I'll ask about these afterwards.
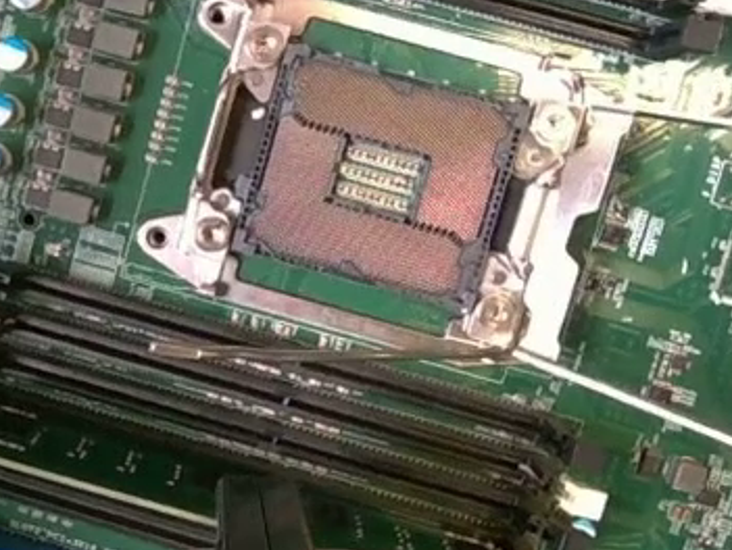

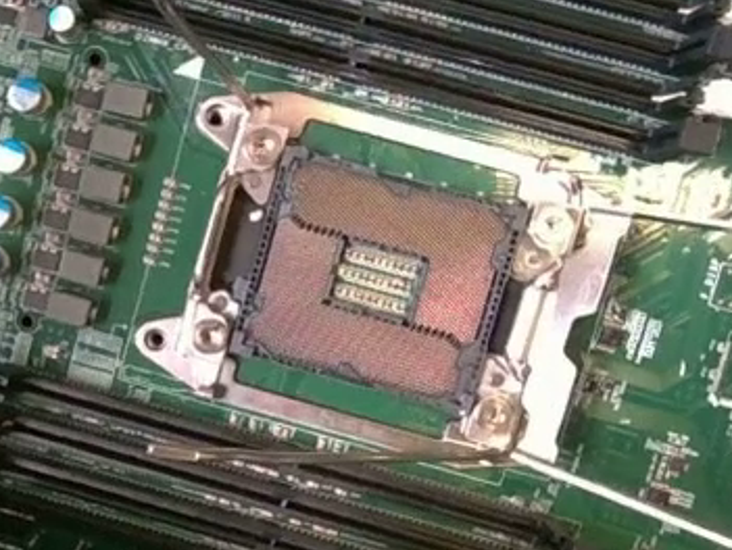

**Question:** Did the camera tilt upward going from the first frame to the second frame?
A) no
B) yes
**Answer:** B) yes

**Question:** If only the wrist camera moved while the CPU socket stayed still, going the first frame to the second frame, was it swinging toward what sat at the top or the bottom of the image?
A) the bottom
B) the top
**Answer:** B) the top

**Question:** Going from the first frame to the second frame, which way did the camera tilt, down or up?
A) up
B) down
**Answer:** A) up

